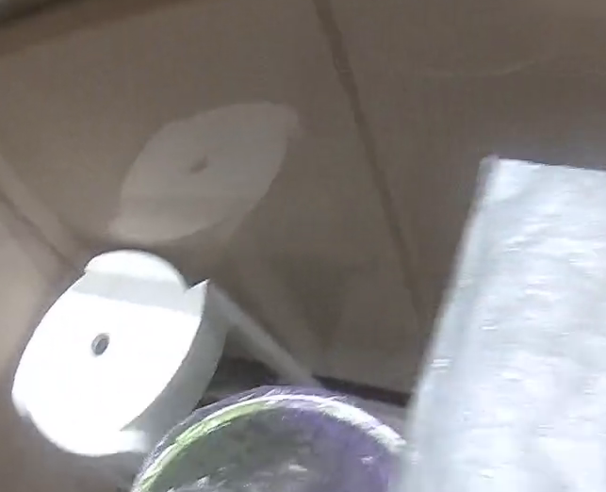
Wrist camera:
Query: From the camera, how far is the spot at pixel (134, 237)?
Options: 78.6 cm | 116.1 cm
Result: 78.6 cm
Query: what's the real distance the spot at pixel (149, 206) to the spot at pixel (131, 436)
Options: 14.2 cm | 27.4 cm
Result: 27.4 cm
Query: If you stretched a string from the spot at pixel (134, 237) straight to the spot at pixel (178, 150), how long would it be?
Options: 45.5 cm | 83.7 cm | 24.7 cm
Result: 24.7 cm
